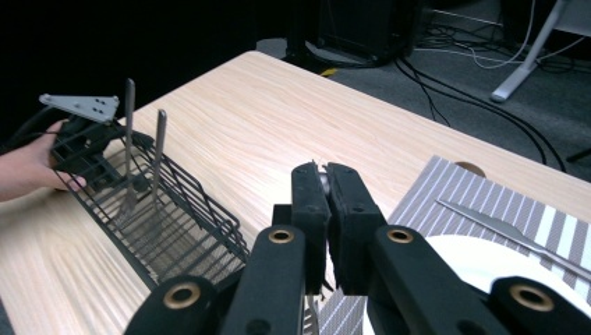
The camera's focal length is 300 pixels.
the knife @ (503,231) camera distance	0.36 metres.
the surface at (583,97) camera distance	1.51 metres.
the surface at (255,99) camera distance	0.59 metres.
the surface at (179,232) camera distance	0.40 metres.
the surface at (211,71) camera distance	0.67 metres.
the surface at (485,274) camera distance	0.31 metres.
